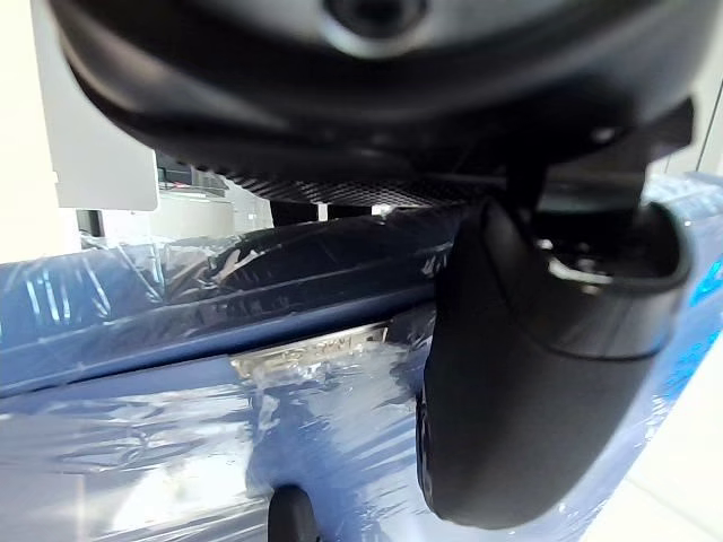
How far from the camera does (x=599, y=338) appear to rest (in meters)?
0.040

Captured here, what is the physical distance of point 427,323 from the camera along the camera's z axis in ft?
0.230

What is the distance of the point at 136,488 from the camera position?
0.082 m

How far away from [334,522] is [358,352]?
0.068 meters

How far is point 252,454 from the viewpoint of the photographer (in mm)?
83

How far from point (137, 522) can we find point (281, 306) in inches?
3.16

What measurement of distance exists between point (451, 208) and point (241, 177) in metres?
0.043

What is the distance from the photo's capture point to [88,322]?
2.42 inches

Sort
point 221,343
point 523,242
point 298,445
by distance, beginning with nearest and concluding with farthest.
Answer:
point 523,242, point 221,343, point 298,445

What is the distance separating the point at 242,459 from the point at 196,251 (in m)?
0.052

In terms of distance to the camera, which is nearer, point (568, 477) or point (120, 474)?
point (568, 477)

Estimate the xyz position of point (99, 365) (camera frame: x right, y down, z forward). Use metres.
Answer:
(-0.050, 0.014, 0.061)

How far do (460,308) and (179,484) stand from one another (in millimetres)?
83

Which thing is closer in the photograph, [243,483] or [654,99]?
[654,99]

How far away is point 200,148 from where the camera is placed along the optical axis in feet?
0.179

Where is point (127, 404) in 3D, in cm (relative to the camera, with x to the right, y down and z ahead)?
(-4.8, 2.3, 6.6)

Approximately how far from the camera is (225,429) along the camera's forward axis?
3.01 inches

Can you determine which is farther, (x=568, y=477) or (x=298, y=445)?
(x=298, y=445)

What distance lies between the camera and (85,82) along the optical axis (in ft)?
0.154

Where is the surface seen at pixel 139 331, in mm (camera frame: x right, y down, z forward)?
(-43, 8, 62)

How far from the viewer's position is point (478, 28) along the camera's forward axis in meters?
0.045

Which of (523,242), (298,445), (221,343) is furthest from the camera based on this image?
(298,445)

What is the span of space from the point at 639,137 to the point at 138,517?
13.8 centimetres
